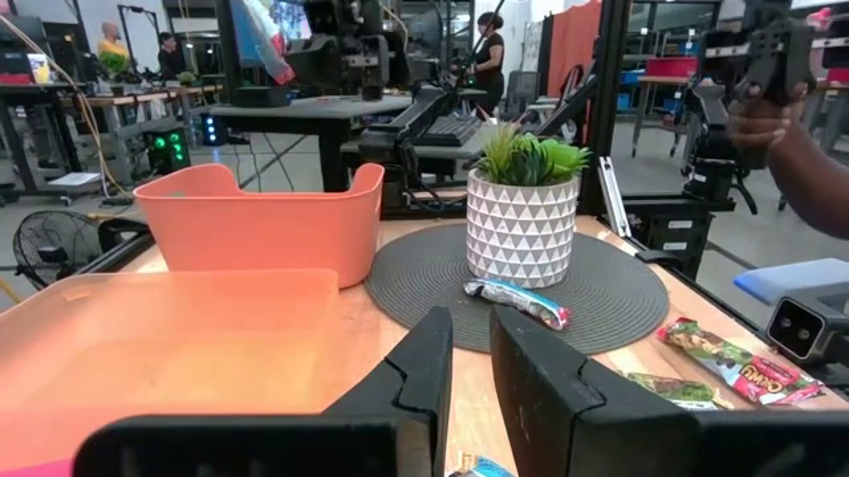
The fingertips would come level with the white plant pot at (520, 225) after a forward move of 37.1 centimeters.
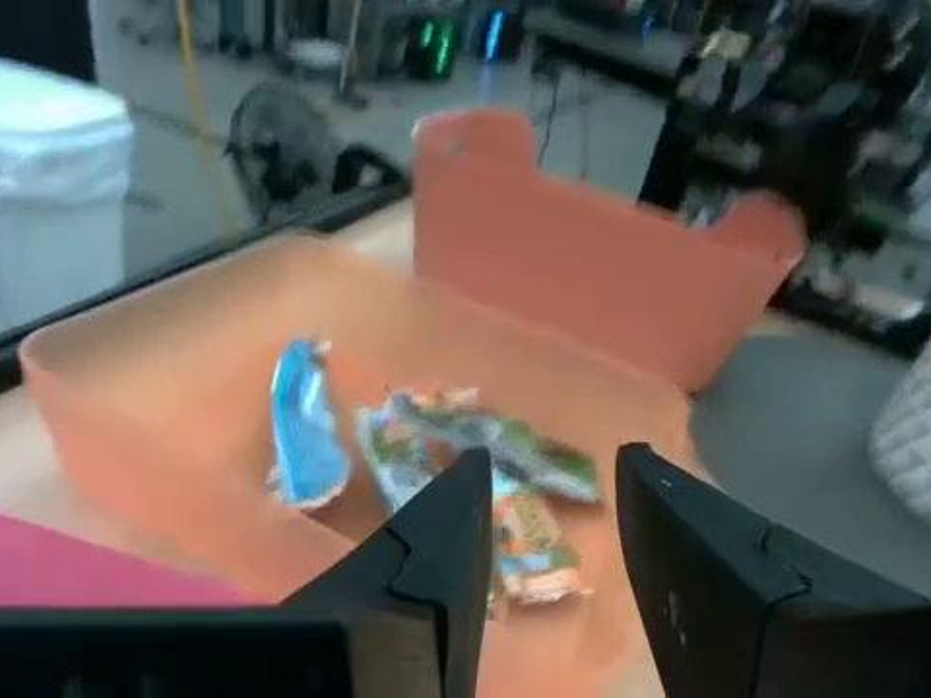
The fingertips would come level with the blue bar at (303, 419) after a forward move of 18.2 centimeters.
